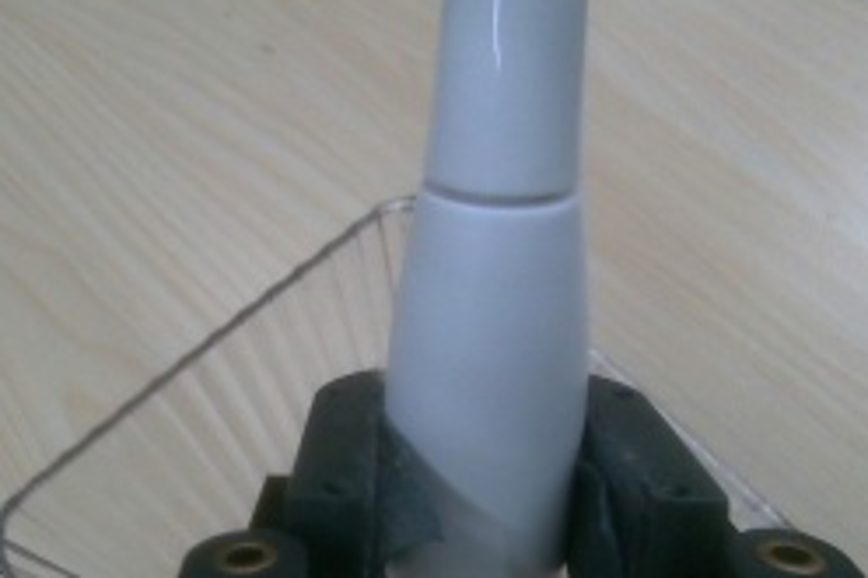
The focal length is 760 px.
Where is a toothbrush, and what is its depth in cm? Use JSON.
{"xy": [488, 362], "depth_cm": 8.3}
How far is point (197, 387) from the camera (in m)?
0.249
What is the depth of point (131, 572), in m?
0.221
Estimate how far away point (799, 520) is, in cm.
21.6
